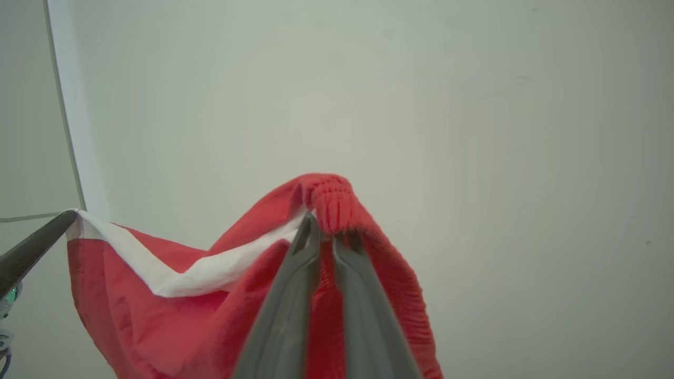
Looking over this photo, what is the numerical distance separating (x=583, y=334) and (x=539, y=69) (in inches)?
18.08

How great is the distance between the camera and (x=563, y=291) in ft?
1.433

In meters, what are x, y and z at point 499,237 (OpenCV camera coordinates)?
(0.296, 0.089, 0.463)

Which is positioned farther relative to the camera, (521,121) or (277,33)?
(277,33)

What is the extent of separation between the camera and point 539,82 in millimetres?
412

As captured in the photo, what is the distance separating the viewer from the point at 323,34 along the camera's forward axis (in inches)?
18.33

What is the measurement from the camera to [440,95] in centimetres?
45.1

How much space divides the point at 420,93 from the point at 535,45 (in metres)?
0.194

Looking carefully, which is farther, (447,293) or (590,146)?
(447,293)

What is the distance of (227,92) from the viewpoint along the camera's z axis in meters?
0.527

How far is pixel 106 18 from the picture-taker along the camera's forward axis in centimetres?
53.7

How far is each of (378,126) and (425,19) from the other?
0.638 feet

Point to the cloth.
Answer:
[174,316]

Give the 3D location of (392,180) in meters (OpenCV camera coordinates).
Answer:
(0.105, -0.014, 0.487)

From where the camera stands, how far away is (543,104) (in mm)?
415

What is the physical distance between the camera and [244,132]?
1.786 feet

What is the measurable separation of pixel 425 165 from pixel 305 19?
34.6cm

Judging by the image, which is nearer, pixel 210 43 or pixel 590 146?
pixel 590 146
